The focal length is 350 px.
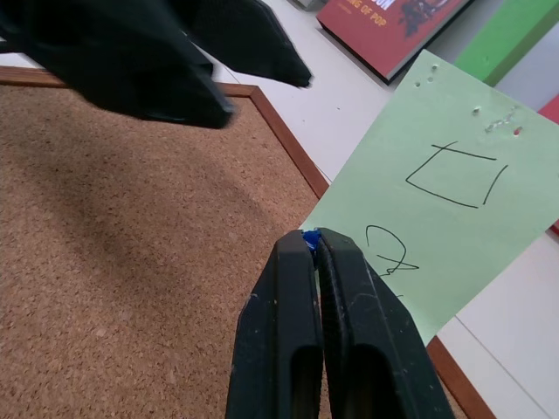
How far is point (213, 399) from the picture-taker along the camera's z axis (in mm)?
145

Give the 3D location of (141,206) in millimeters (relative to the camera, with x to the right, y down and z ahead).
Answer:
(-76, -2, 194)

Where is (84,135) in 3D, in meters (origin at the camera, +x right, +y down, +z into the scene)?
(-0.119, -0.046, 0.212)

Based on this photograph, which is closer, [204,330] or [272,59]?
[272,59]

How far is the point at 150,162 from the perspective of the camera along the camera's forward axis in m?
0.219

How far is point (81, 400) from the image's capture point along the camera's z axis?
5.02 inches

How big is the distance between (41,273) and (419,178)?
0.528 ft

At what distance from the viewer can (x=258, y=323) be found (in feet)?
0.207

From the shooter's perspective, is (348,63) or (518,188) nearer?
(518,188)

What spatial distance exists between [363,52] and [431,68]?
0.460m

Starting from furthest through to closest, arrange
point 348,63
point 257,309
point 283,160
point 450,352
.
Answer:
point 348,63 → point 283,160 → point 450,352 → point 257,309

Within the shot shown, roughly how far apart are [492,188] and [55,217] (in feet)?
0.621

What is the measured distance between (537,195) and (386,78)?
448mm

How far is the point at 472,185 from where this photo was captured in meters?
0.105

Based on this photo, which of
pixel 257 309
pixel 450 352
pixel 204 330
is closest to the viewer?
pixel 257 309

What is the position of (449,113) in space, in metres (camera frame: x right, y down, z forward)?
(0.052, -0.029, 0.101)

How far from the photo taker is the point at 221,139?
0.263 meters

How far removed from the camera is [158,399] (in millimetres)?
137

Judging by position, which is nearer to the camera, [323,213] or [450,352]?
[323,213]

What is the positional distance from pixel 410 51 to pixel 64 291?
50.8cm

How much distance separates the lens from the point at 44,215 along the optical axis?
16.9cm

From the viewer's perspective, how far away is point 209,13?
0.116 m

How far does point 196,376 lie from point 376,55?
1.633 ft
